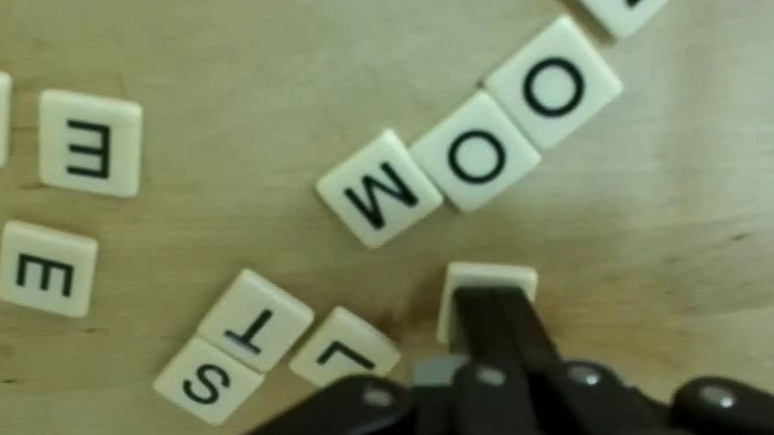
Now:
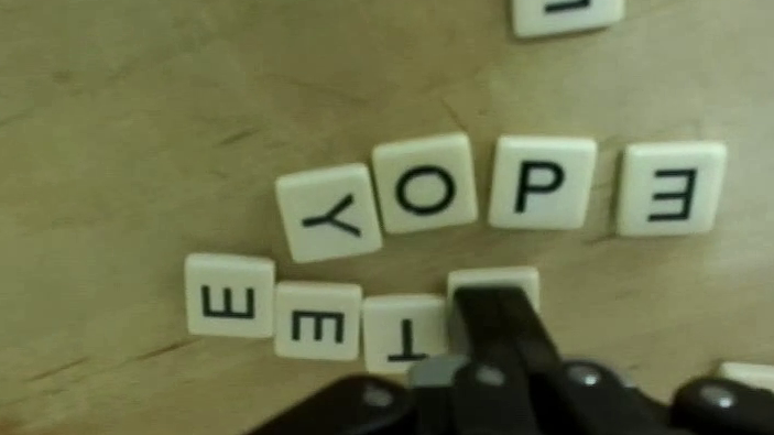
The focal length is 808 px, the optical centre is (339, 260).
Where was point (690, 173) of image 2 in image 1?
[104, 130]
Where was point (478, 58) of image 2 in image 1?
out of view
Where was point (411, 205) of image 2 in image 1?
out of view
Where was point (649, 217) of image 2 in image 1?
[67, 168]
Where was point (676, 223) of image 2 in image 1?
[97, 180]
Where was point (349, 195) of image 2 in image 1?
out of view
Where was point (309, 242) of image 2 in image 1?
out of view
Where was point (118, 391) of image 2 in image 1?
out of view
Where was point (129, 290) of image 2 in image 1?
out of view
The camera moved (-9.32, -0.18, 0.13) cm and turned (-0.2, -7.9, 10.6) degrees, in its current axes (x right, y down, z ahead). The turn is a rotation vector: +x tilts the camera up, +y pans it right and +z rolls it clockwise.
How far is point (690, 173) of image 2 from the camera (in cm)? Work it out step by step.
In image 1: (104, 130)
Lens distortion: small
With the camera's turn undone = (104, 130) rotated by (0.2, 7.9, -10.6) degrees = (201, 165)
Disparity in x = 201 - 690 = -489 px
Pixels from centre = 201 - 339 = -138 px
Depth = (focal length * move right - pixels from centre * move ahead) / disparity = (808 * (-9.32) - (-138) * 0.13) / (-489) = (-7530.56 - (-17.94)) / (-489) = -7512.62 / (-489) = 15.4 cm
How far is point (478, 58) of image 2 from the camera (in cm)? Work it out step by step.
In image 1: out of view, so can't triangulate
Depth ~ 14.8 cm
